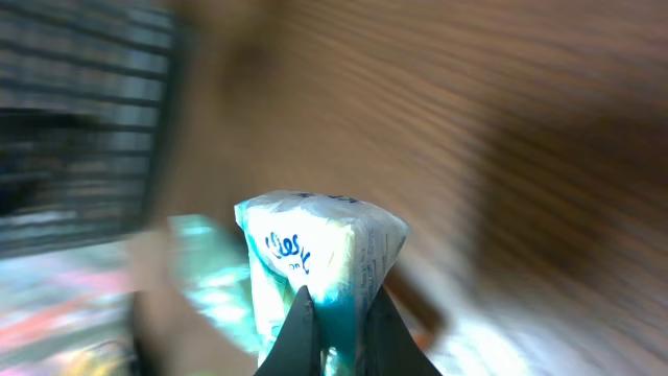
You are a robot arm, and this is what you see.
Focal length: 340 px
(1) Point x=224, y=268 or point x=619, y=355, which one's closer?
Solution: point x=619, y=355
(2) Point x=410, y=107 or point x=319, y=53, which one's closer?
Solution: point x=410, y=107
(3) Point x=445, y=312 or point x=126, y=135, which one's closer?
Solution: point x=445, y=312
